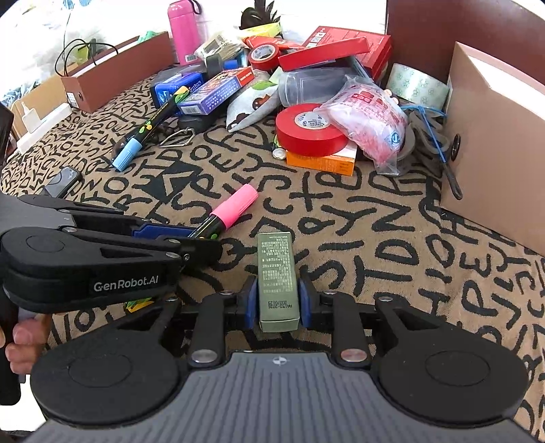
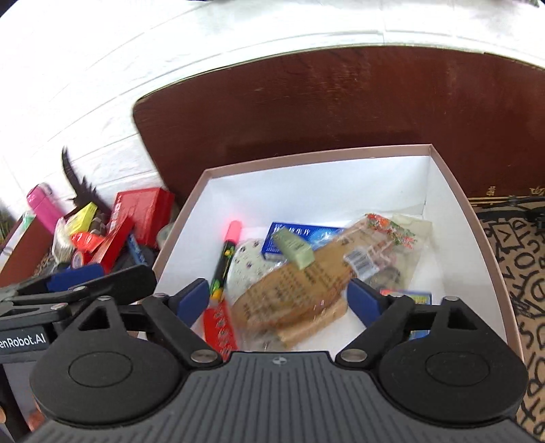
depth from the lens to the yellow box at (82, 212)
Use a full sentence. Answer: The camera sees the yellow box at (82, 212) at a depth of 42.6 cm.
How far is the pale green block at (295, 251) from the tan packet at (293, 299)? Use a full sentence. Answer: distance from the pale green block at (295, 251) to the tan packet at (293, 299) is roughly 5.5 cm
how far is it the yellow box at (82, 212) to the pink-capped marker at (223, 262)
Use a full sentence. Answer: Measured in 3D, the distance from the yellow box at (82, 212) to the pink-capped marker at (223, 262) is 36.0 cm.
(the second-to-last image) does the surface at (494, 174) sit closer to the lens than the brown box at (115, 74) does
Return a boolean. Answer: true
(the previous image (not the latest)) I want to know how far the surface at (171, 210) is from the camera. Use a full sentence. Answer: Measured from the camera, the surface at (171, 210) is 21.6 cm away.
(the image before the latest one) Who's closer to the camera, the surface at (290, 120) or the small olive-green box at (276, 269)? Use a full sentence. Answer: Of the surface at (290, 120) and the small olive-green box at (276, 269), the lower depth value goes to the small olive-green box at (276, 269).
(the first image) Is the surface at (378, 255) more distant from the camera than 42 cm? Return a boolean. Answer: false
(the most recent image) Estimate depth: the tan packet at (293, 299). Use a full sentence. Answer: The distance from the camera to the tan packet at (293, 299) is 25.8 cm.
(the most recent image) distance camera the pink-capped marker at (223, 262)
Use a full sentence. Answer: The range from the camera to the pink-capped marker at (223, 262) is 35.1 cm.
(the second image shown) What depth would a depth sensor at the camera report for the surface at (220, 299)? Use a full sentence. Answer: Measured from the camera, the surface at (220, 299) is 31.2 cm away.
